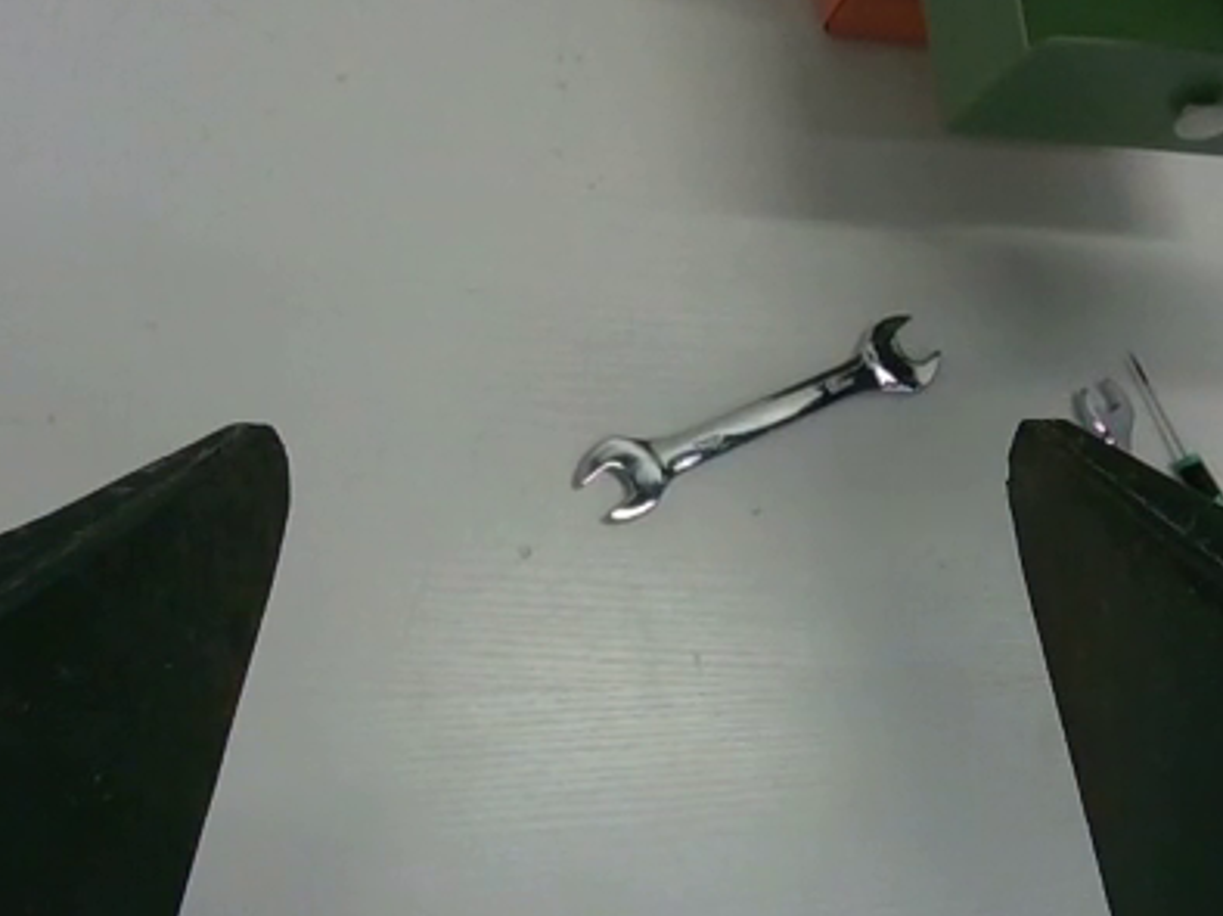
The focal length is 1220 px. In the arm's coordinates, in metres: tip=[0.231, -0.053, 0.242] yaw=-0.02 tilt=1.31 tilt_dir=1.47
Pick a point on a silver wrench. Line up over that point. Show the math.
Silver wrench: pixel (644, 467)
Spot straight below the gripper: (415, 679)
Error right in the image ~ 0.072 m
Error up in the image ~ 0.073 m
Image right, in the arm's axes = (cos(yaw), sin(yaw)) = (cos(-0.02), sin(-0.02)) = (1.000, -0.020)
Image up, in the arm's axes = (-sin(yaw), cos(yaw)) = (0.020, 1.000)
Move = error right * image right + error up * image up = 0.072 * (1.000, -0.020) + 0.073 * (0.020, 1.000) = (0.073, 0.072) m
Target = tip + move = (0.231, -0.053) + (0.073, 0.072) = (0.304, 0.019) m
Length of the move = sqrt(0.073**2 + 0.072**2) = 0.103 m
Lined up to begin with (within 0.02 m)? 0.103 >= 0.02, so no
